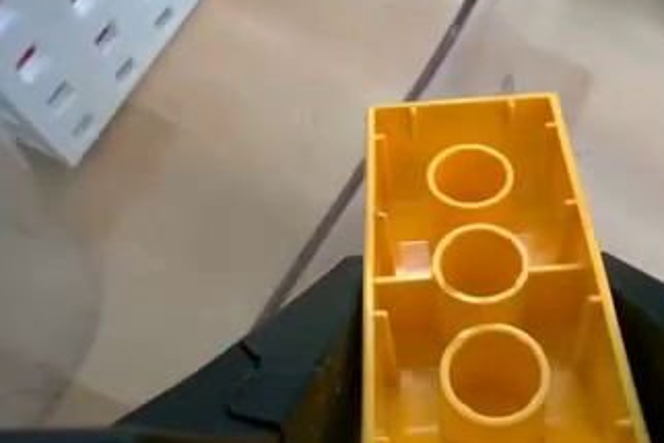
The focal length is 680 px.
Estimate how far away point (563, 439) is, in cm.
8.4
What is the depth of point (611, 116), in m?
0.236
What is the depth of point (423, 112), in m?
0.111
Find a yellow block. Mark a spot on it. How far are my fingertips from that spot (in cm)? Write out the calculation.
Where the fingertips would meet: at (490, 295), depth ≈ 10.9 cm
Yellow block: at (504, 425), depth ≈ 7.7 cm
Forward = object depth - fingertip depth = 7.7 - 10.9 = -3.2 cm
Right of the fingertips ≈ -0.1 cm
Down from the fingertips ≈ 1.0 cm
Total distance = √(forward² + right² + down²) = √((-3.2)² + (-0.1)² + 1.0²) = 3.4 cm
